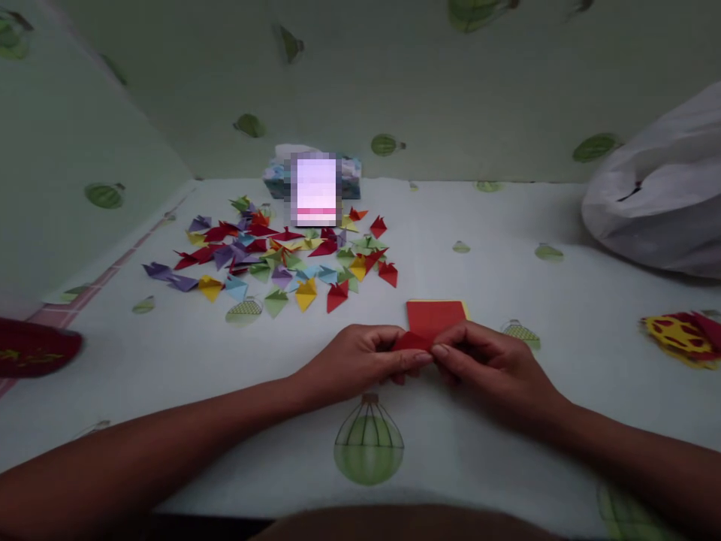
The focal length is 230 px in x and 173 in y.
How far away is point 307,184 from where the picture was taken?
447mm

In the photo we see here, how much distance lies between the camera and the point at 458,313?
289 mm

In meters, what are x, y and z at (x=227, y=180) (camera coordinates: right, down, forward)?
(-0.292, -0.261, 0.530)

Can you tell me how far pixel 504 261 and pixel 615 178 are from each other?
6.76 inches

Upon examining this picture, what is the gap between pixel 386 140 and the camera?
44.2 centimetres

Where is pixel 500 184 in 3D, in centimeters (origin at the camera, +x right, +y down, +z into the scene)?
(30.2, -24.5, 50.1)

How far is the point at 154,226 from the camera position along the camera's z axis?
1.414 feet

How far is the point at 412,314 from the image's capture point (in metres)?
0.29

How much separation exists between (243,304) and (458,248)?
0.34 meters

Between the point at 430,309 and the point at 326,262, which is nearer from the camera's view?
the point at 430,309

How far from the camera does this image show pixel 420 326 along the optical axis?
275 mm

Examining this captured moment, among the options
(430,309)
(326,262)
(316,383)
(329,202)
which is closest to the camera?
(316,383)

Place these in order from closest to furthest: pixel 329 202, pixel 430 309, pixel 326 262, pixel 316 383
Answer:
pixel 316 383 → pixel 430 309 → pixel 326 262 → pixel 329 202

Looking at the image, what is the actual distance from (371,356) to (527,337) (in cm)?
20.5

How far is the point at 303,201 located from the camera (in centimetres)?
44.4

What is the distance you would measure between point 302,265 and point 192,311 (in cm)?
16.2

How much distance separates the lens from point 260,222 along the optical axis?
412 millimetres

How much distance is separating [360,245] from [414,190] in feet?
0.77

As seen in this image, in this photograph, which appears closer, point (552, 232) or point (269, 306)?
point (269, 306)

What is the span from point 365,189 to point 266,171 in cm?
19.3

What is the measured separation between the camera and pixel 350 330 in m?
0.22

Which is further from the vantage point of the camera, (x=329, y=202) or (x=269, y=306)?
(x=329, y=202)

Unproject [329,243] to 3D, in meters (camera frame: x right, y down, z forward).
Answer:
(-0.049, -0.057, 0.385)
